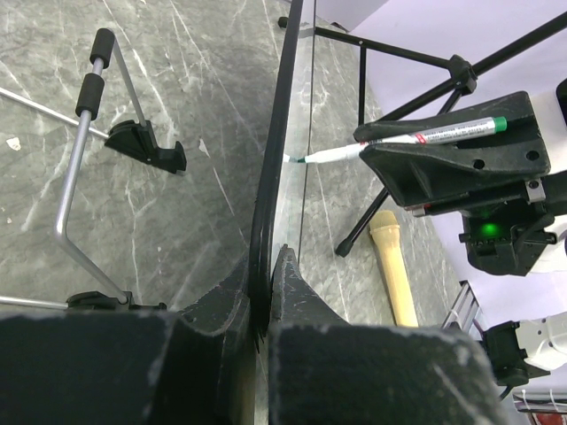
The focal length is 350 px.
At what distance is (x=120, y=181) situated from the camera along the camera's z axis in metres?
0.31

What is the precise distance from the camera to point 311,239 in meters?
0.48

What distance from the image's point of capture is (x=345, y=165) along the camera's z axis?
2.049 ft

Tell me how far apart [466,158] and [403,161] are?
40mm

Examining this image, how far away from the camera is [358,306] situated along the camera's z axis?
50.3 cm

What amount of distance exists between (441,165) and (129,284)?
0.26 meters

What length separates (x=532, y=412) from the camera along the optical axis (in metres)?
0.83

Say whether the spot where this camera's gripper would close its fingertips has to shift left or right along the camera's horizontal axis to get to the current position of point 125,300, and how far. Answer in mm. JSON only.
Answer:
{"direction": "left", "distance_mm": 100}

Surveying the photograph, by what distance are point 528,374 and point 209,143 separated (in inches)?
22.79

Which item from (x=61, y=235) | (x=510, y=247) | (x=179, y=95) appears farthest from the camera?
(x=179, y=95)

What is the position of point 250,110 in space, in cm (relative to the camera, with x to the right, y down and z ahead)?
(-4.4, -14.5, 47.9)

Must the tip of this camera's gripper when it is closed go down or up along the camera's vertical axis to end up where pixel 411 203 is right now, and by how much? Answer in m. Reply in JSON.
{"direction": "up", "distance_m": 0.027}

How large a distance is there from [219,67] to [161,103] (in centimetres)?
12.7

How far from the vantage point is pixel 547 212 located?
0.30m

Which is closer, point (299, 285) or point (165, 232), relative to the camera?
point (299, 285)

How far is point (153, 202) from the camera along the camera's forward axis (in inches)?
12.84

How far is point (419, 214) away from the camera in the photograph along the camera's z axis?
0.28 metres

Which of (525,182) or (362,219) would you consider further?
(362,219)

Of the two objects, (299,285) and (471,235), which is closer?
(299,285)

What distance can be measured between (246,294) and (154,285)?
23.2cm

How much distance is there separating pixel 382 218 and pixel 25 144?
48.6 cm

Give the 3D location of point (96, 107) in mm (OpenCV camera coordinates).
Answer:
(-99, -57, 183)

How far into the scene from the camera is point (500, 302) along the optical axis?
0.84 m

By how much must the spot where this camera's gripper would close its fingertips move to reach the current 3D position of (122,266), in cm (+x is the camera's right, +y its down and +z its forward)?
(-12.6, 2.5, 13.6)

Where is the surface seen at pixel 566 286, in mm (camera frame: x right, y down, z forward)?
(626, 158, 755)

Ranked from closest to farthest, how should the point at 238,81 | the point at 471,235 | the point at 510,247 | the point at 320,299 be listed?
1. the point at 320,299
2. the point at 510,247
3. the point at 471,235
4. the point at 238,81

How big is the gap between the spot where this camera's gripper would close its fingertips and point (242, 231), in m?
0.25
